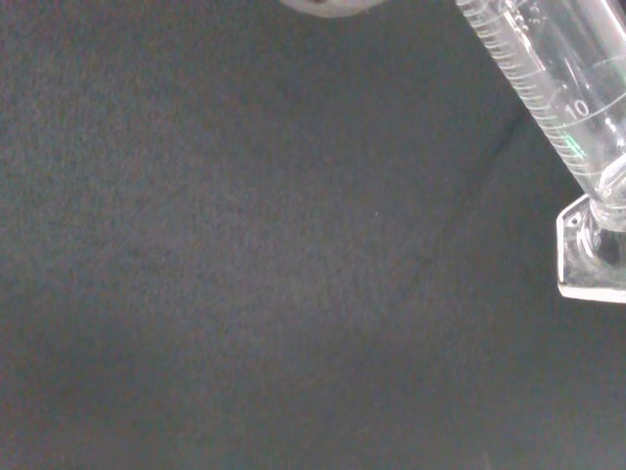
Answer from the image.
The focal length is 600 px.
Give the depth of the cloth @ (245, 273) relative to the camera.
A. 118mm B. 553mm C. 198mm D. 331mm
D. 331mm

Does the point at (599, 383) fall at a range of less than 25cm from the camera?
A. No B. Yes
A. No

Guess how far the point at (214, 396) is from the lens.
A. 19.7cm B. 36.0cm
B. 36.0cm

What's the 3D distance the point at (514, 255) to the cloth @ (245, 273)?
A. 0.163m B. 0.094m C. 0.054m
A. 0.163m

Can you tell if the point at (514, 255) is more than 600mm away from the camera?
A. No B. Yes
A. No

